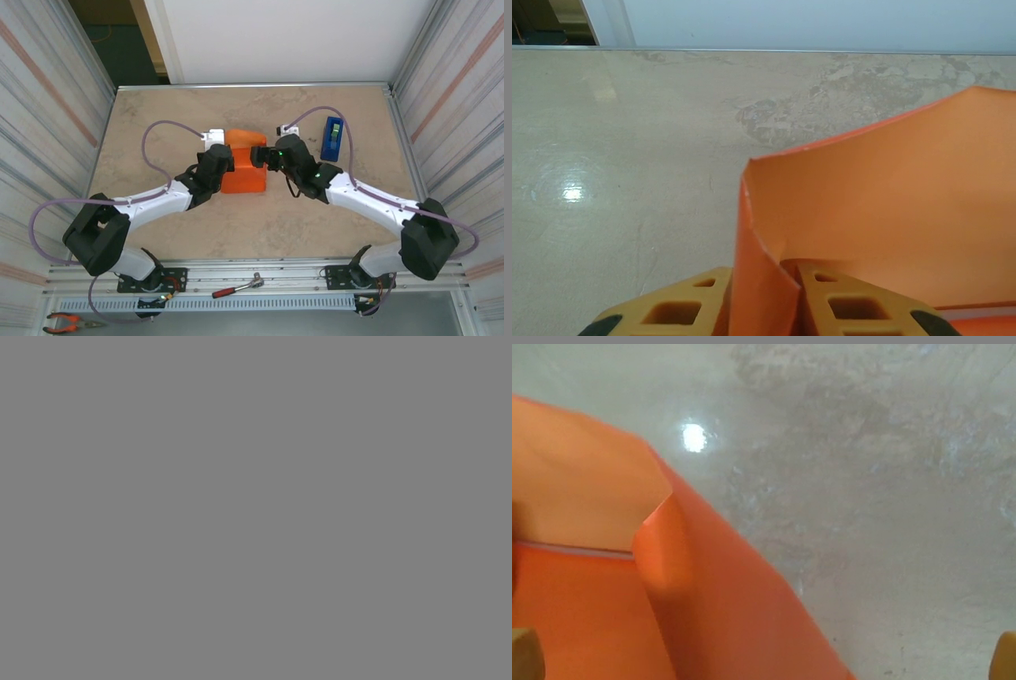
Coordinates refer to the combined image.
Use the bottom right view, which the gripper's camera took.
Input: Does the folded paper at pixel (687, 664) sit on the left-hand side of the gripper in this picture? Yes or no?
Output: yes
